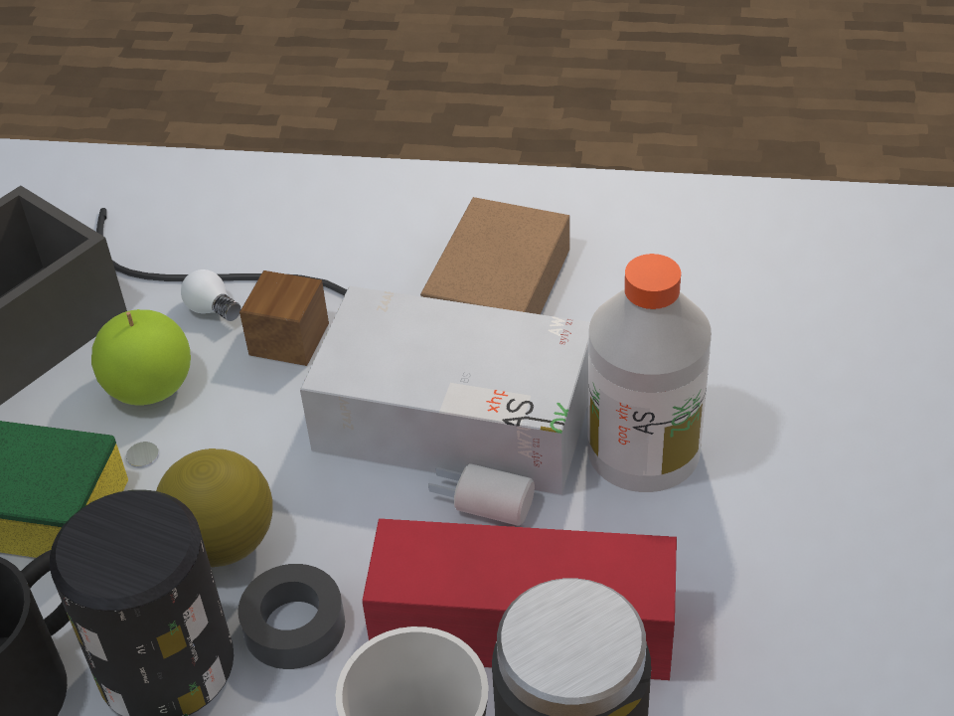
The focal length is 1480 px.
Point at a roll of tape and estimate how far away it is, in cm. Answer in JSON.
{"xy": [302, 638], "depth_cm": 79.2}
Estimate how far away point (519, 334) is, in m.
0.894
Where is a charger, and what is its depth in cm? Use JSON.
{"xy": [488, 493], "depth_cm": 85.4}
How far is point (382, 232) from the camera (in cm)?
105.3
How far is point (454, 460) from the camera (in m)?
0.880
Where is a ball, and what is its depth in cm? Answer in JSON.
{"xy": [223, 501], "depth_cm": 80.9}
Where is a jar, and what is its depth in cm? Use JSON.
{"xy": [570, 653], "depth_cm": 62.2}
